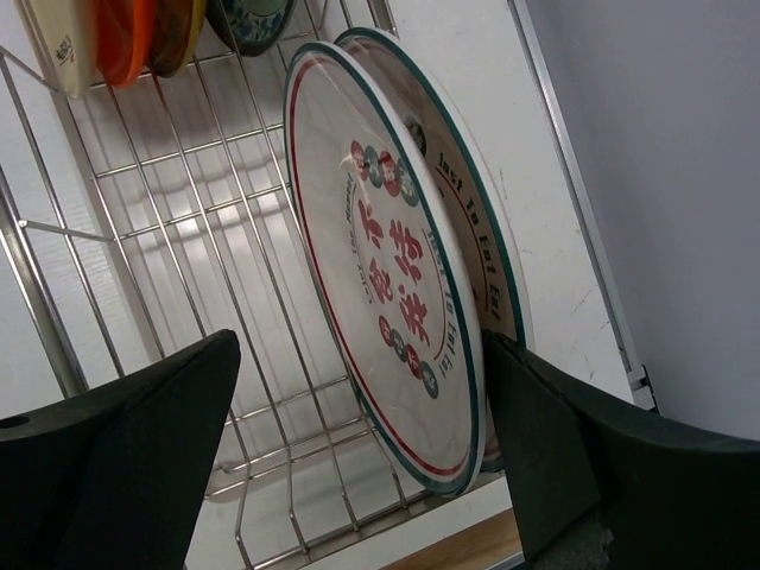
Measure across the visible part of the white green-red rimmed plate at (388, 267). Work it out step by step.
Actual span ≈ 16.8 cm
Edge pixels: (309, 44), (465, 488)
Span in the image = √((465 - 309)² + (488 - 44)²) = 471 px
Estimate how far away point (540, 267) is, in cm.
37.6
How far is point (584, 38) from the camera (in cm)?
36.6
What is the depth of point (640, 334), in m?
0.416
